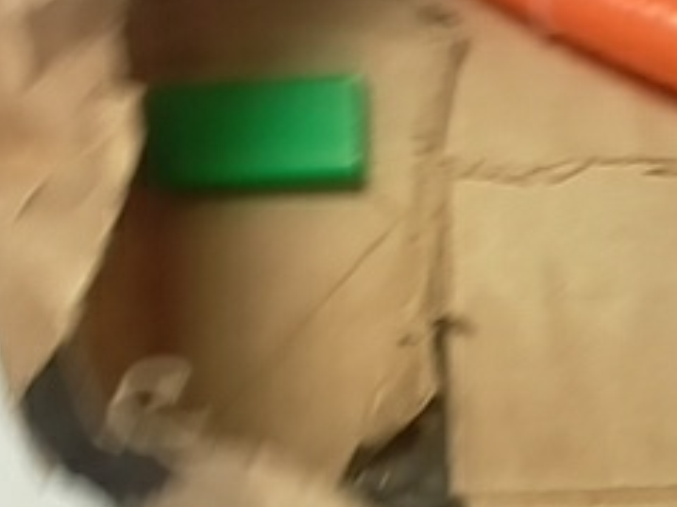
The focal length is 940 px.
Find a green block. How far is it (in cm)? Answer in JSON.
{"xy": [270, 131], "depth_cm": 25.9}
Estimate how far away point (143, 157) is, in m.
0.264
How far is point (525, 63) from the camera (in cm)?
26.8
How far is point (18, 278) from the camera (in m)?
0.156
